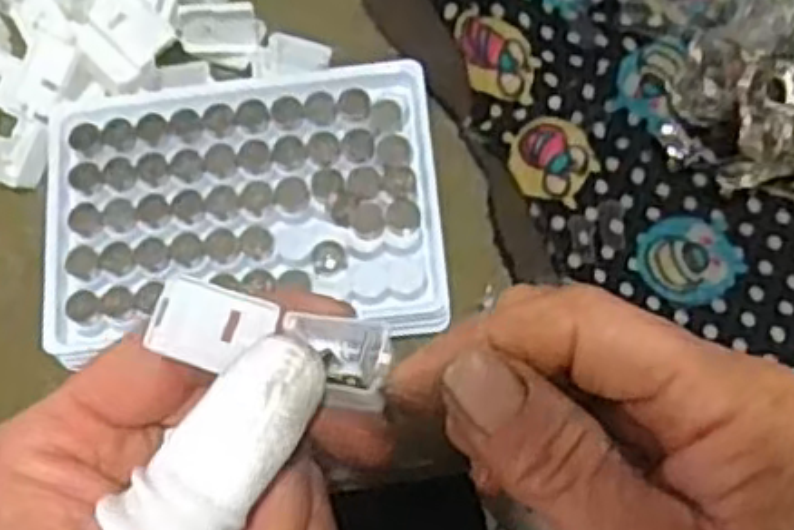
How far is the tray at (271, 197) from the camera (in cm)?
35.3
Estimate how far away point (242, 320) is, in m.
0.236
